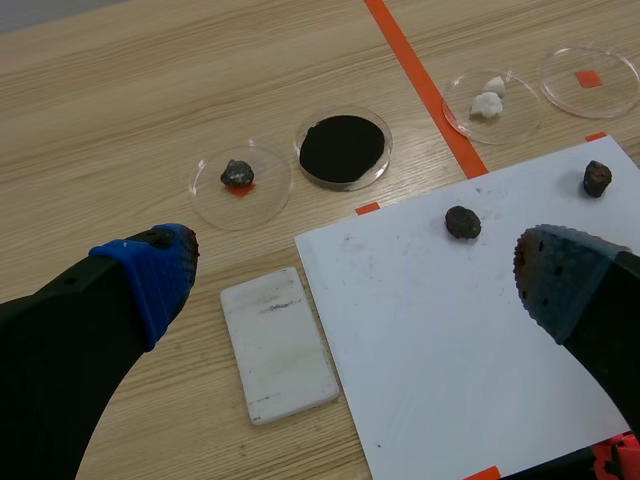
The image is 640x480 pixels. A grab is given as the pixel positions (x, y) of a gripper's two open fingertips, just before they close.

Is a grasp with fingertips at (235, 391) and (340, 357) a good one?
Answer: Yes

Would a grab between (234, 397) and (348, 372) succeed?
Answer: Yes

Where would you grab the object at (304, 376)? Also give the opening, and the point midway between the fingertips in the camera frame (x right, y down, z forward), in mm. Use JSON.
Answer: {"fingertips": [[223, 362], [331, 323]], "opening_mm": 85, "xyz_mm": [-34, 71, 292]}

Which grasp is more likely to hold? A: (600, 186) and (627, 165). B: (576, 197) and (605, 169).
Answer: B

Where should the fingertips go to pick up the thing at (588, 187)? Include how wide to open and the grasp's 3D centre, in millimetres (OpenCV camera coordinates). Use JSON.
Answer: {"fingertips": [[588, 210], [592, 154]], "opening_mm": 58, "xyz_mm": [224, -55, 326]}

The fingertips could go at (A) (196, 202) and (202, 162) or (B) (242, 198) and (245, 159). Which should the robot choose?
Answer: B

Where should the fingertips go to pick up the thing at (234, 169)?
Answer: [[209, 181], [271, 176]]

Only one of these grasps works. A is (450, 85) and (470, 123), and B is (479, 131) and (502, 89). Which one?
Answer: B

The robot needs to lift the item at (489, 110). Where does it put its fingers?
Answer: [[461, 102], [511, 115]]

